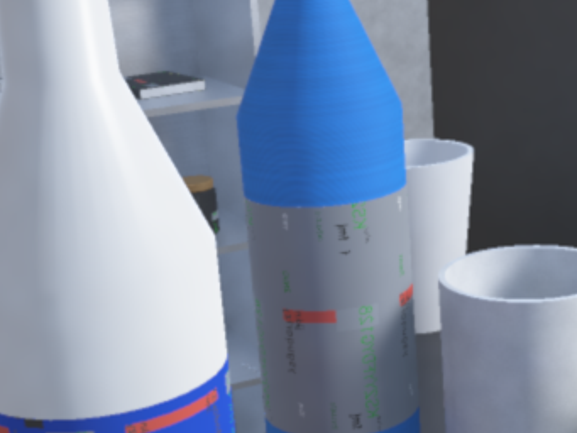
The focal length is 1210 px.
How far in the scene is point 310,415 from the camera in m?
0.554

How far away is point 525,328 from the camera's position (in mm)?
518

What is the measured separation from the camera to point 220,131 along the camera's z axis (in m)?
2.234

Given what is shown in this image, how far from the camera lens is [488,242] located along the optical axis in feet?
3.284

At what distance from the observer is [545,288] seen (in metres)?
0.594

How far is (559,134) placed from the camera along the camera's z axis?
3.131 feet

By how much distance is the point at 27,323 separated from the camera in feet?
1.054
